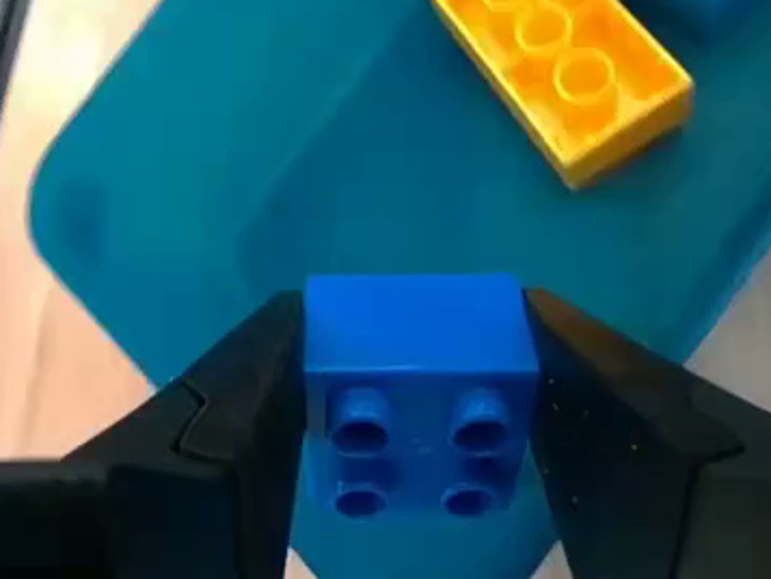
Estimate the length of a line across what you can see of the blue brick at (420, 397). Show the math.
Actual size ≈ 3.3 cm
Edges: (419, 278), (422, 509)
Size in pixels = √((422 - 419)² + (509 - 278)²) = 231 px
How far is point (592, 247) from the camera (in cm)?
14.7
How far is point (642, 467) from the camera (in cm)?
6.6
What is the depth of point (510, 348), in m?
0.090
